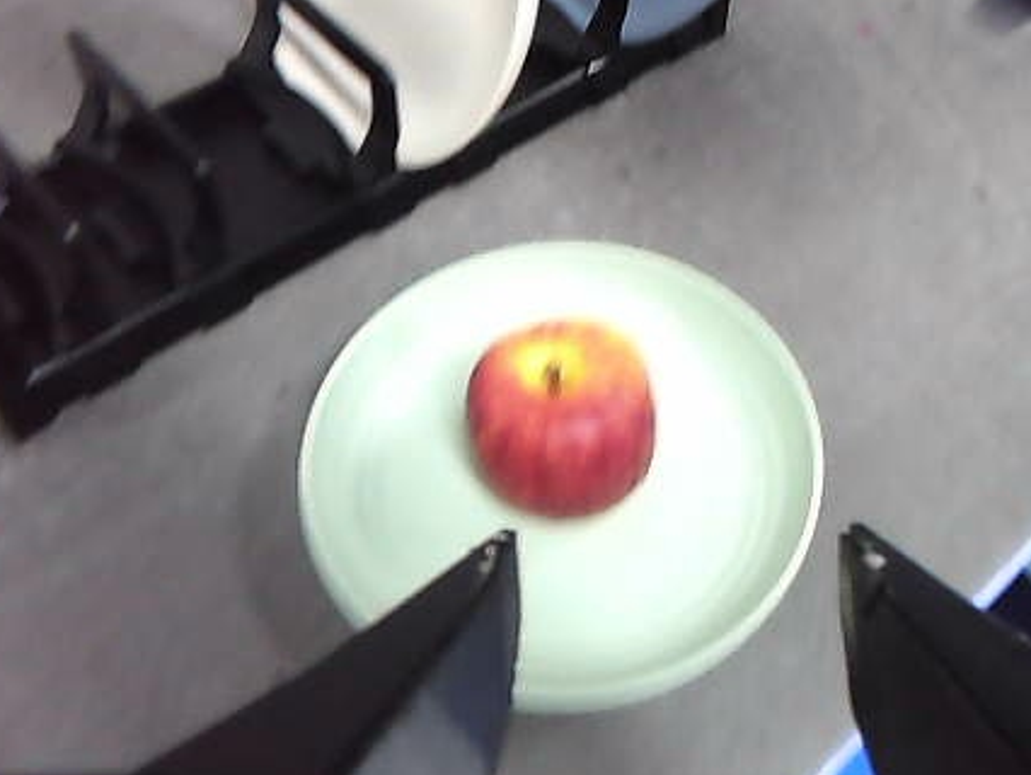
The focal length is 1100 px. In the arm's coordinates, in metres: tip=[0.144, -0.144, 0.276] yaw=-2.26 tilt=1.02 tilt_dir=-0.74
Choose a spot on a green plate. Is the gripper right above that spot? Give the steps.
Green plate: pixel (724, 514)
Going straight down, the gripper lands: below the image
Gap right in the image ≈ 0.038 m
Gap up in the image ≈ 0.152 m
Image right, in the arm's axes = (cos(yaw), sin(yaw)) = (cos(-2.26), sin(-2.26)) = (-0.636, -0.772)
Image up, in the arm's axes = (-sin(yaw), cos(yaw)) = (0.772, -0.636)
Move = gap right × image right + gap up × image up = 0.038 × (-0.636, -0.772) + 0.152 × (0.772, -0.636) = (0.093, -0.126) m
Target = tip + move = (0.144, -0.144) + (0.093, -0.126) = (0.237, -0.270) m
Length of the move = √(0.093² + (-0.126)²) = 0.157 m
Lined up (within 0.02 m)? 0.157 ≥ 0.02, so no
